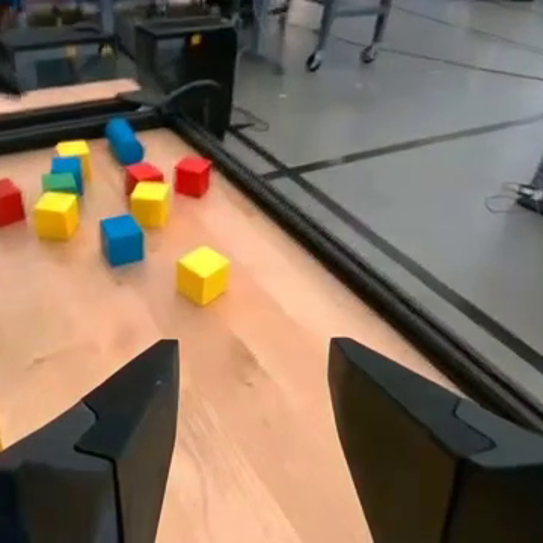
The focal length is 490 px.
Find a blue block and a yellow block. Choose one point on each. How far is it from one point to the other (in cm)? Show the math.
Blue block: at (122, 239), depth: about 39.9 cm
Yellow block: at (204, 264), depth: about 37.4 cm
Difference in the image plane: about 7.0 cm
Depth difference = 39.9 - 37.4 = 2.5 cm
Total distance = sqrt(difference in the image plane^2 + depth difference^2) = sqrt(7.0^2 + 2.5^2) = 7.4 cm
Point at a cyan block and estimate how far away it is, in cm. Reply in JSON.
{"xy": [67, 165], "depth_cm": 48.1}
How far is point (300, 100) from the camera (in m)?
3.072
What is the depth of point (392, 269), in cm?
183.7
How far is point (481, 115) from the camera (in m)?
3.049
